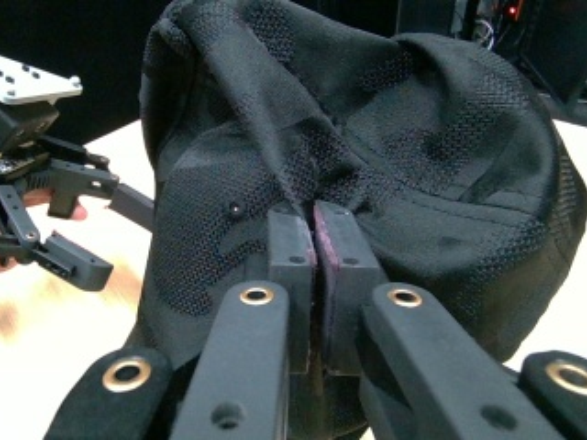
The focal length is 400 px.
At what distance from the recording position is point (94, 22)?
91.9cm

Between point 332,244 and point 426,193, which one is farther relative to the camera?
point 426,193

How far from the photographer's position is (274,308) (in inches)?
2.67

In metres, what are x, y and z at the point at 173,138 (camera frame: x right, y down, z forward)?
(-0.043, -0.029, 0.141)

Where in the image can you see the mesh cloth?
[398, 129]

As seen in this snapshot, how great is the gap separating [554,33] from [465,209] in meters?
1.953

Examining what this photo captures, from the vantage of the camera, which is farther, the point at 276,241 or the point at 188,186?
the point at 188,186

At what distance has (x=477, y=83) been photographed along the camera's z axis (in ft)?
0.385

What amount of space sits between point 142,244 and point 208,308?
29.0 centimetres

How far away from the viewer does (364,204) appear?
0.117m

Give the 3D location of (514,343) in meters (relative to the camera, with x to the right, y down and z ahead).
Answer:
(0.066, 0.037, 0.121)

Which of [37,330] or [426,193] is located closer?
[426,193]

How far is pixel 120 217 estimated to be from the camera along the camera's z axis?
0.411 m

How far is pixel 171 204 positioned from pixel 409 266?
0.070 metres

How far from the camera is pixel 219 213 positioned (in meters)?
0.113

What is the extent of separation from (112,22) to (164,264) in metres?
1.042

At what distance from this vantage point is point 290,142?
0.368 feet

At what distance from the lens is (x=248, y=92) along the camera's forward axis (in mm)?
110
